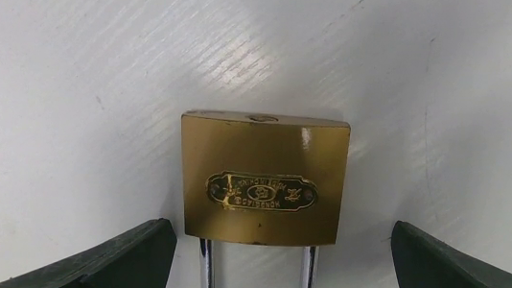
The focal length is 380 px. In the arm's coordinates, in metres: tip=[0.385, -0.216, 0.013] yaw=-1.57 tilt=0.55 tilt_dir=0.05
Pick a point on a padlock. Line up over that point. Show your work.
Padlock: pixel (264, 174)
Where the gripper would land: (281, 225)
Error right in the image ≈ -0.004 m
Error up in the image ≈ 0.026 m
Image right, in the arm's axes = (cos(yaw), sin(yaw)) = (cos(-1.57), sin(-1.57)) = (0.001, -1.000)
Image up, in the arm's axes = (-sin(yaw), cos(yaw)) = (1.000, 0.001)
Move = error right × image right + error up × image up = -0.004 × (0.001, -1.000) + 0.026 × (1.000, 0.001) = (0.026, 0.004) m
Goal = tip + move = (0.385, -0.216) + (0.026, 0.004) = (0.411, -0.212) m
Length of the move = √(0.026² + 0.004²) = 0.026 m
Lined up before the move (within 0.02 m)? 0.026 ≥ 0.02, so no
